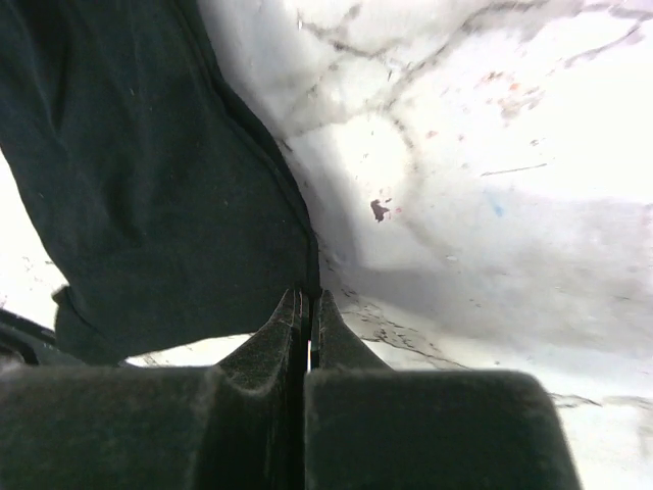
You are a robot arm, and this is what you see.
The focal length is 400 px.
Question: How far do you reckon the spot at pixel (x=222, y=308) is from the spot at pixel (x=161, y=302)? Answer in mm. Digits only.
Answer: 43

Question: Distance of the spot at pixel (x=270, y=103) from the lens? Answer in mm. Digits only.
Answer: 139

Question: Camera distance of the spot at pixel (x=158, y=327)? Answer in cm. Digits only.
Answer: 22.1

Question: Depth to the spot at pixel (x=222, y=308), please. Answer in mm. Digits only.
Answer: 191

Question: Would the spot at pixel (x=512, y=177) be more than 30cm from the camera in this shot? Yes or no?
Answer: no

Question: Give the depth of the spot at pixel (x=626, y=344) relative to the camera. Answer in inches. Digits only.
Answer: 4.8

